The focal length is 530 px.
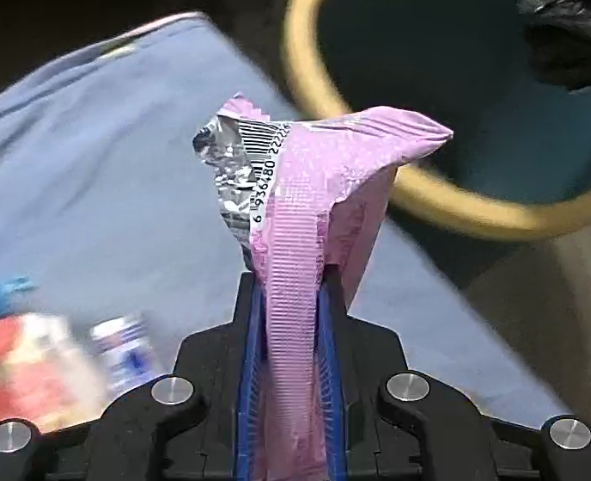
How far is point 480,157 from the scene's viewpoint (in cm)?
51.6

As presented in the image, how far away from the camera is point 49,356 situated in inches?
8.05

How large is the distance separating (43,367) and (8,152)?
13.4 centimetres

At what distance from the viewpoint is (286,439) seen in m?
0.106

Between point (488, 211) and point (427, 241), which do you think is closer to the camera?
point (488, 211)

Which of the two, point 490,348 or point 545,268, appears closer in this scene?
point 490,348

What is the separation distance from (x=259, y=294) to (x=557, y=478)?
0.227 feet

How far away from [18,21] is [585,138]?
692 mm

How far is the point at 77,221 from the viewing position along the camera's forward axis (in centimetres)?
26.2

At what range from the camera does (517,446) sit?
7.3cm

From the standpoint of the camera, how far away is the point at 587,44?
183 mm

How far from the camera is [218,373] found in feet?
0.287

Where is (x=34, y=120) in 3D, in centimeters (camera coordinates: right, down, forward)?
(-15.3, -6.6, 27.7)

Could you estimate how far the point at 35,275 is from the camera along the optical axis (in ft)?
0.807

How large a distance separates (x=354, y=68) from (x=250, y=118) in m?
0.336

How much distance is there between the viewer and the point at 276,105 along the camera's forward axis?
30.5 centimetres

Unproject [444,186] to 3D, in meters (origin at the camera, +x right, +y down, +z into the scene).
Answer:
(0.076, -0.026, 0.262)

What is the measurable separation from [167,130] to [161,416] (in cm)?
23.7

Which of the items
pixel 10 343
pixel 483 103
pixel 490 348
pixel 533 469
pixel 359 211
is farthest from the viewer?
pixel 483 103

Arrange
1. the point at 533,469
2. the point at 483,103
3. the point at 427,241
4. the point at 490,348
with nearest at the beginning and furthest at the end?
the point at 533,469, the point at 490,348, the point at 427,241, the point at 483,103

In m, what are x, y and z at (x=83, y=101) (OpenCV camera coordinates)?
(-0.126, -0.079, 0.287)

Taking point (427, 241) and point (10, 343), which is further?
point (427, 241)
